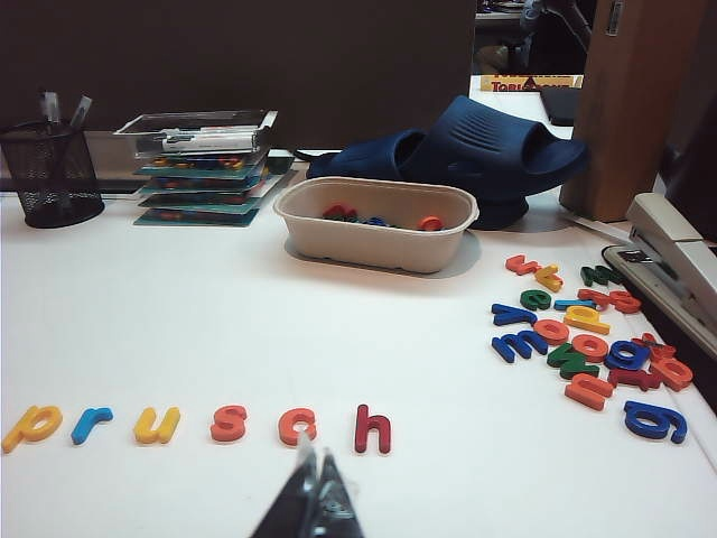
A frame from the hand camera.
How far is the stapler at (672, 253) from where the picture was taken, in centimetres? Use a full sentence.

The camera is separated from the stapler at (672, 253) by 39.2cm.

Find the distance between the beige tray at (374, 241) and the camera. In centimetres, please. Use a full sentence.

Seen from the camera, the beige tray at (374, 241) lies at a depth of 44.4cm.

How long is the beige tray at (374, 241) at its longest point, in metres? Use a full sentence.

The overall length of the beige tray at (374, 241) works out to 0.162m.

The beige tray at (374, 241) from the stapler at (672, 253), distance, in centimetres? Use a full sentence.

A straight line from the beige tray at (374, 241) to the stapler at (672, 253) would be 23.3cm long.

